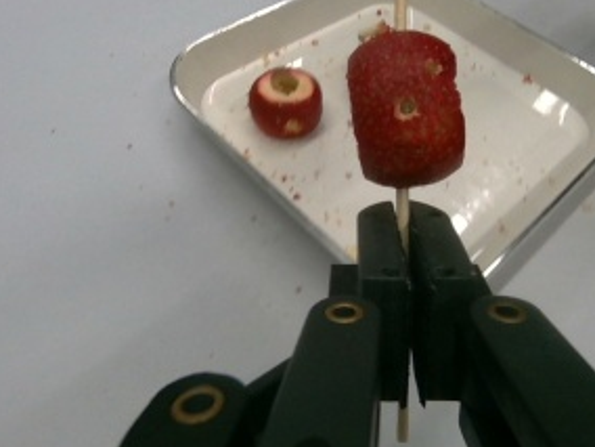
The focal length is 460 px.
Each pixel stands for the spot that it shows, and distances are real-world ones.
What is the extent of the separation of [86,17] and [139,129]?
86 millimetres

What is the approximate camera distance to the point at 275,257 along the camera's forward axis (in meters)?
0.159

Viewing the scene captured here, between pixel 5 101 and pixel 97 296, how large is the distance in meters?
0.107

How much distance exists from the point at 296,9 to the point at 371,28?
0.040 meters

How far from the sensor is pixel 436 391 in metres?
0.069

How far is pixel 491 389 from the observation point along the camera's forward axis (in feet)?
0.180

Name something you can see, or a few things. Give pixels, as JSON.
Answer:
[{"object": "wooden skewer", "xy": [401, 213]}]

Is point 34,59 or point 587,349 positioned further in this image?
point 34,59

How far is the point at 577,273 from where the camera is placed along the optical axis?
0.498 ft

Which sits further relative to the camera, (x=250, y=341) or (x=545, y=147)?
(x=545, y=147)

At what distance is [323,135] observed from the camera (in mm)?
186

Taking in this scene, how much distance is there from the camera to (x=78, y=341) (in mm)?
145

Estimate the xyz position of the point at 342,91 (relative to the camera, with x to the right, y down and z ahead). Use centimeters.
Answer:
(2.1, -5.9, 20.0)

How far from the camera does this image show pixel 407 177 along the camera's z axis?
76 mm

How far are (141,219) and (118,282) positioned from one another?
0.025m

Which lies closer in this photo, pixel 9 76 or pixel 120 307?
pixel 120 307

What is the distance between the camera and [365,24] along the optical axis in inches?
9.02

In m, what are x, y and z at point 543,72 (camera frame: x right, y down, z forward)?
(0.116, -0.071, 0.200)
